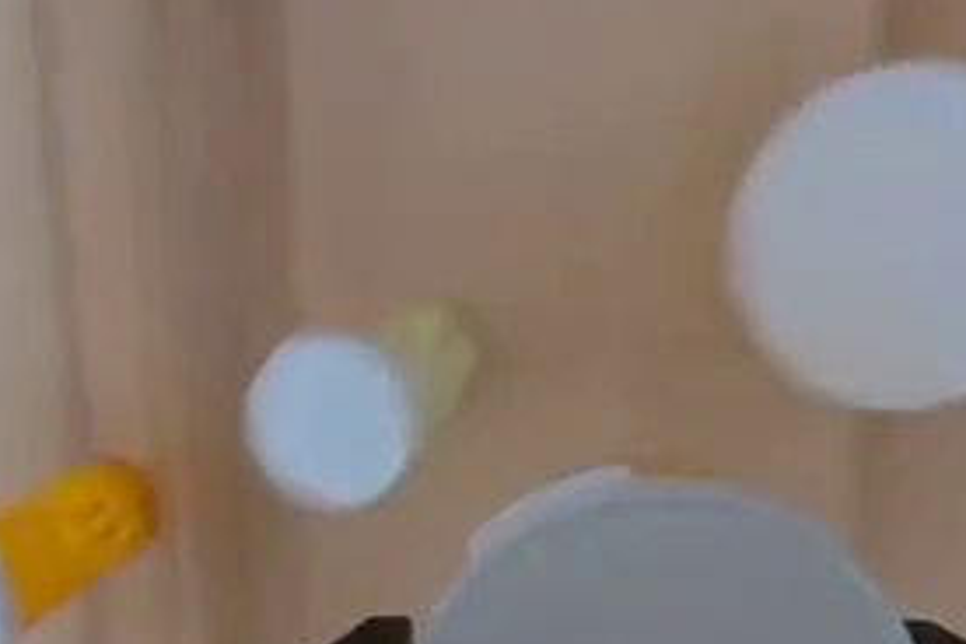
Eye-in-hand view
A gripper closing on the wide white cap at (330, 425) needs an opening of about 2.6 centimetres.
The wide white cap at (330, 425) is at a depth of 16.9 centimetres.
